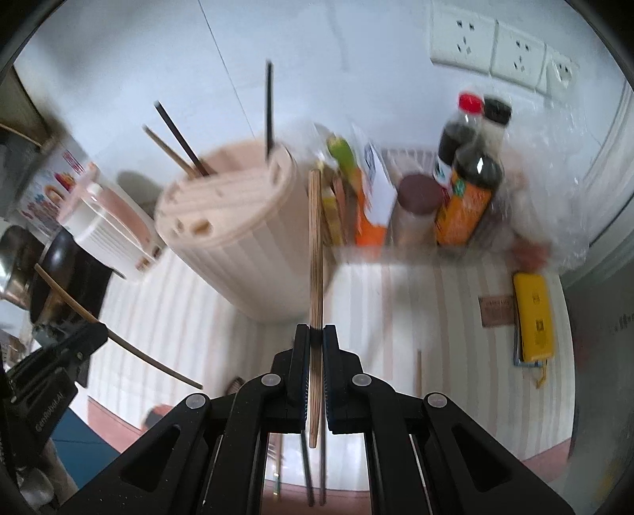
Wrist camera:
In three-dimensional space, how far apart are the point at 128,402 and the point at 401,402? 51.4 centimeters.
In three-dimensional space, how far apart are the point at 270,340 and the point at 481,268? 36.2 centimeters.
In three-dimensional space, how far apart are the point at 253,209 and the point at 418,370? 28.7 centimeters.
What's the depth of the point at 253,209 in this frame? 18.5 centimeters.
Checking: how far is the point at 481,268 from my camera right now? 34.5 centimeters.
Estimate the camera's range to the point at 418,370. 29.5 centimeters.
